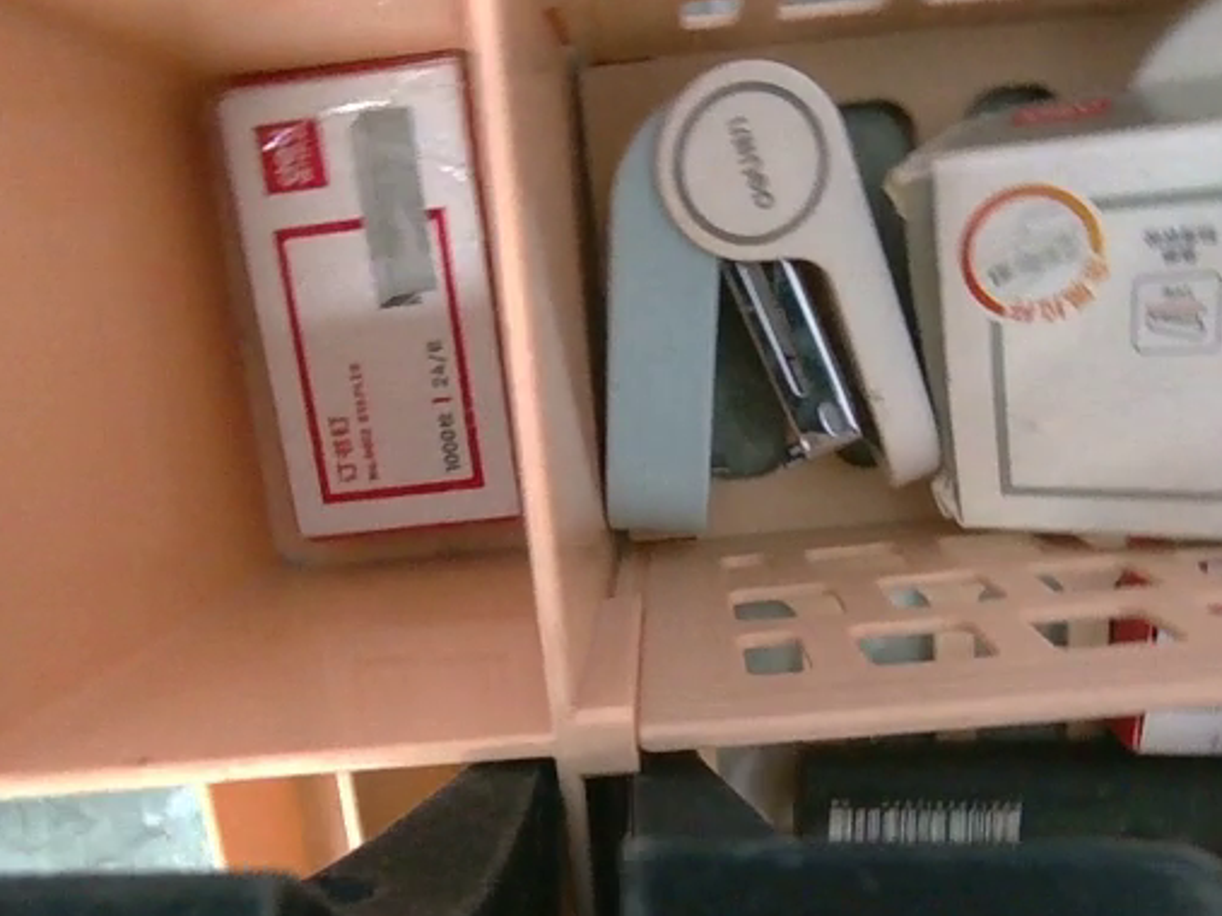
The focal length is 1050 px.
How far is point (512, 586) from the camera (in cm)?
15.3
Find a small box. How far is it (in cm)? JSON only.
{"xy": [348, 143], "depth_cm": 15.4}
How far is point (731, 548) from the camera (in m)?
0.161
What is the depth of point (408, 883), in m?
0.074
